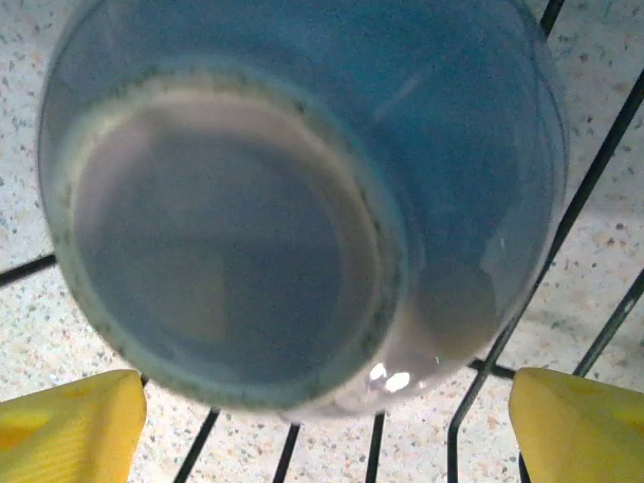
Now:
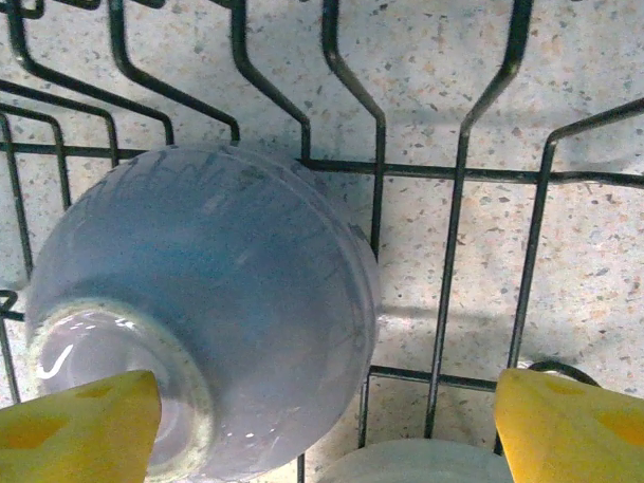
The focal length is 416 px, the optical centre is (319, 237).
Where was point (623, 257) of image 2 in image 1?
out of view
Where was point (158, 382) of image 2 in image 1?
moved
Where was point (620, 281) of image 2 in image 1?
out of view
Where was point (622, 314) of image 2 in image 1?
out of view
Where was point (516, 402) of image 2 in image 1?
on the gripper
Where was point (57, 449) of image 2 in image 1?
on the gripper
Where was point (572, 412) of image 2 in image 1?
on the gripper
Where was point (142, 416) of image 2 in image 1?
on the gripper
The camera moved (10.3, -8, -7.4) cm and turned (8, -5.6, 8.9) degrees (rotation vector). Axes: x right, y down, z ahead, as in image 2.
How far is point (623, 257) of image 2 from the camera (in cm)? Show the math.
Same point in image 1: out of view, so can't triangulate
Estimated depth ~ 14.9 cm
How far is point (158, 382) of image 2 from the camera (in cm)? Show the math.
Same point in image 1: it moved, so can't triangulate
Estimated depth ~ 8.9 cm
